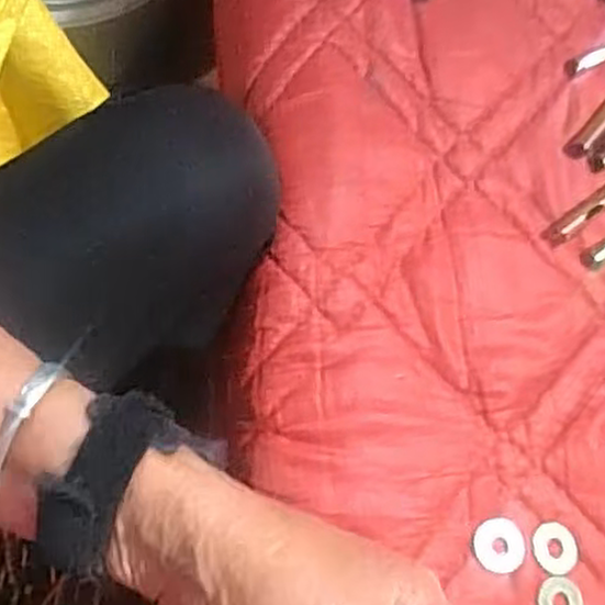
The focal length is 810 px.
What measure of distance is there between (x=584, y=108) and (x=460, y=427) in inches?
7.38

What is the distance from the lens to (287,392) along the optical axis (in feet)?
1.251

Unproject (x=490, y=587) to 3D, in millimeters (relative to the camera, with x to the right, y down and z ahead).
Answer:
(80, 124, 381)

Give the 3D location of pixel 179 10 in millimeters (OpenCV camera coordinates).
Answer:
(-101, -241, 646)

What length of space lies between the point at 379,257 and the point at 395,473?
4.02 inches

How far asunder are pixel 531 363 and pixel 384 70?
0.542 feet

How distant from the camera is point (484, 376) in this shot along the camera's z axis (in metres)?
0.404

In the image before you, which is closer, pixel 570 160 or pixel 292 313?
pixel 292 313

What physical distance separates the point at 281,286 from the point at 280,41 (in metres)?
0.136

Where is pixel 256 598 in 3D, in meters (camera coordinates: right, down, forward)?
(-0.015, 0.091, 0.260)

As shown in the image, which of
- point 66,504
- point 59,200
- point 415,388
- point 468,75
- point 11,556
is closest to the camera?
point 66,504

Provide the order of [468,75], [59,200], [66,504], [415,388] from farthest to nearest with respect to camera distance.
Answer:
1. [468,75]
2. [415,388]
3. [59,200]
4. [66,504]

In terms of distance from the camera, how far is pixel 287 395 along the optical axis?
1.250 ft

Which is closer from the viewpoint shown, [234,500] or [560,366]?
[234,500]

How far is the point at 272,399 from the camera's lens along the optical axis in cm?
38.3

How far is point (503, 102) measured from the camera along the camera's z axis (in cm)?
44.3

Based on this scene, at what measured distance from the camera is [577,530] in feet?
1.307

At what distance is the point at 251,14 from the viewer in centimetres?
43.0

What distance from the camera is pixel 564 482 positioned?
403 mm

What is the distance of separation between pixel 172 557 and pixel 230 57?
0.267 meters

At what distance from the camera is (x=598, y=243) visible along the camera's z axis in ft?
1.432

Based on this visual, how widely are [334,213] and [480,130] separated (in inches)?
3.85

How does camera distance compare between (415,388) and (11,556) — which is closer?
(415,388)
